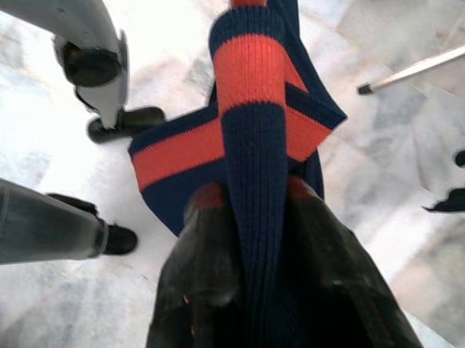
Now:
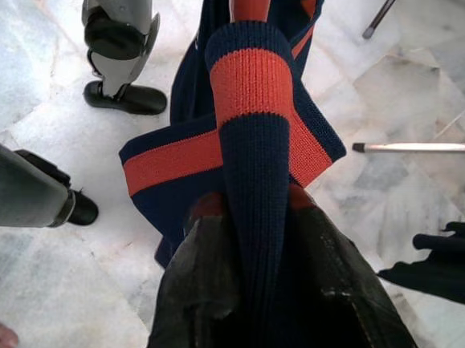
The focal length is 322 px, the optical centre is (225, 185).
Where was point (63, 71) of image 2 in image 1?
[63, 122]
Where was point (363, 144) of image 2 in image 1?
[368, 85]
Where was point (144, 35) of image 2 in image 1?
[115, 53]
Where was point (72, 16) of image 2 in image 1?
[55, 70]
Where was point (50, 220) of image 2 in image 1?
[89, 248]
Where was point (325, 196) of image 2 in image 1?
[348, 148]
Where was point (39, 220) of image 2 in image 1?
[78, 250]
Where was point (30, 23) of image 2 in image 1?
[22, 91]
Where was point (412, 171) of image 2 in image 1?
[429, 93]
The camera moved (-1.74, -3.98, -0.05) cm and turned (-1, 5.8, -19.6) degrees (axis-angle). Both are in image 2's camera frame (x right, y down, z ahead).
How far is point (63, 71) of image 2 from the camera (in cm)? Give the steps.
Same point in image 1: (63, 122)
Lens distortion: small
Corrected for the turn = (63, 122) rotated by (1, -5.8, 19.6) degrees = (54, 53)
Disparity in y = 53 - 71 = -18 px
Pixels from centre = 53 - 185 = -132 px
Depth = (focal length * move down - pixels from centre * move ahead) / disparity = (322 * (-3.98) - (-132) * (-0.05)) / (-18) = (-1281.56 - 6.6) / (-18) = -1288.16 / (-18) = 71.6 cm
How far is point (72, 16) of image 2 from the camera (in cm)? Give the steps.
Same point in image 1: (55, 70)
Lens distortion: small
Corrected for the turn = (55, 70) rotated by (1, -5.8, 19.6) degrees = (64, -2)
Disparity in y = -2 - 16 = -18 px
Pixels from centre = -2 - 185 = -187 px
Depth = (focal length * move down - pixels from centre * move ahead) / disparity = (322 * (-3.98) - (-187) * (-0.05)) / (-18) = (-1281.56 - 9.35) / (-18) = -1290.91 / (-18) = 71.7 cm
